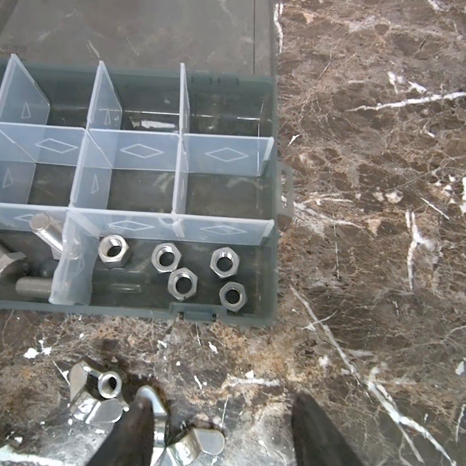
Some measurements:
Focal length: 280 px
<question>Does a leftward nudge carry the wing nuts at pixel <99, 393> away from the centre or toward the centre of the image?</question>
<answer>Away from the centre.</answer>
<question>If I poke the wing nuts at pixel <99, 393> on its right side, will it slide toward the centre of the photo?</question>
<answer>No.</answer>
